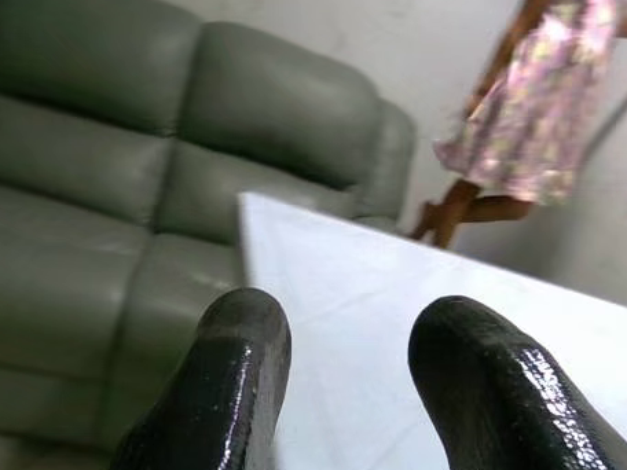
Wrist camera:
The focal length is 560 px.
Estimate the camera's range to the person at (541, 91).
The depth is 115 centimetres.
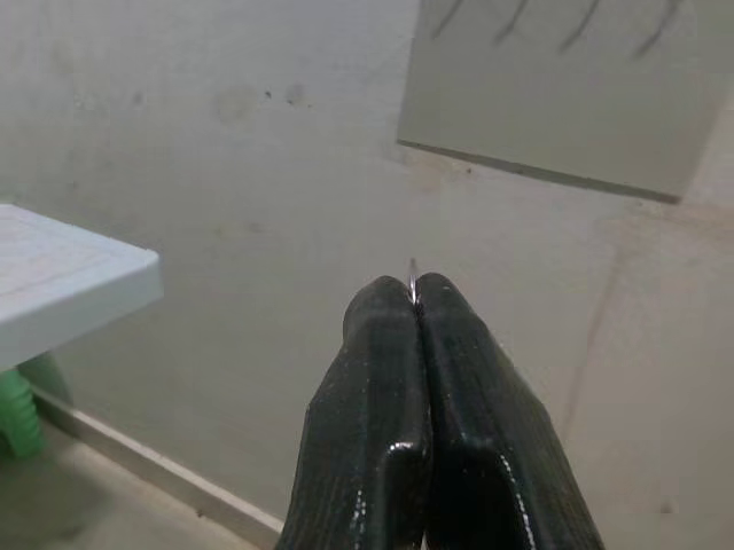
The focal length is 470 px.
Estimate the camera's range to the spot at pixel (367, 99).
The depth is 53 centimetres.
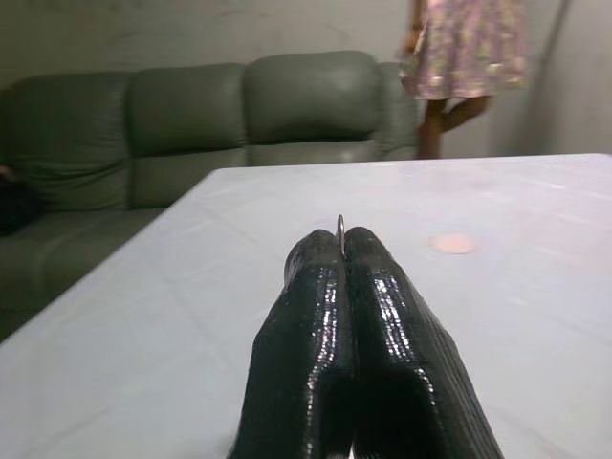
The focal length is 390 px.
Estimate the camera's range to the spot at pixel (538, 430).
The depth is 20 centimetres.
